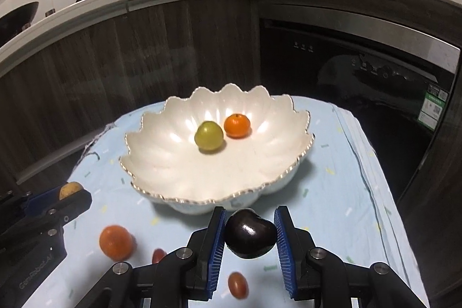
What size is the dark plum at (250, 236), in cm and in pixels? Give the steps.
True size ≈ 2.8 cm
Endpoints: (226, 221), (271, 249)
Size in the image = √((271 − 226)² + (249 − 221)²) = 53 px
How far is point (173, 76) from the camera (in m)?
0.610
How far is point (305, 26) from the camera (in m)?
0.480
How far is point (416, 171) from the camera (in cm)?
37.2
